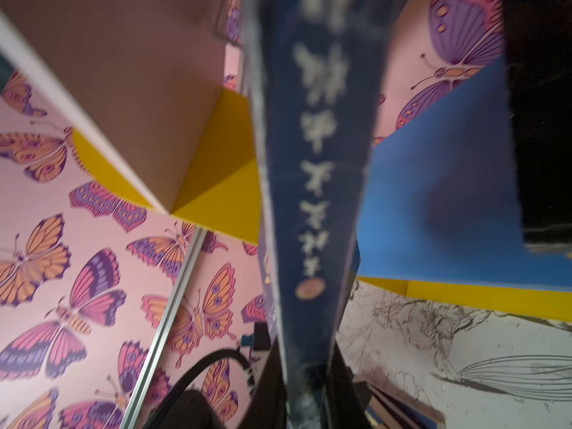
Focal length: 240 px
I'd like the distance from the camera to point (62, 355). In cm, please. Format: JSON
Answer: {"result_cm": 62.3}
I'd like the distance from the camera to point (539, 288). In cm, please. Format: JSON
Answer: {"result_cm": 14.0}
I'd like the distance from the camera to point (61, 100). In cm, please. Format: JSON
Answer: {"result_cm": 10.2}
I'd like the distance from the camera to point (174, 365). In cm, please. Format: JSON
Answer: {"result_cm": 66.9}
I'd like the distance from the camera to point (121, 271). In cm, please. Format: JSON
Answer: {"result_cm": 66.5}
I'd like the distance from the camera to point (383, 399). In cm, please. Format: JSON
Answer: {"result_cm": 37.1}
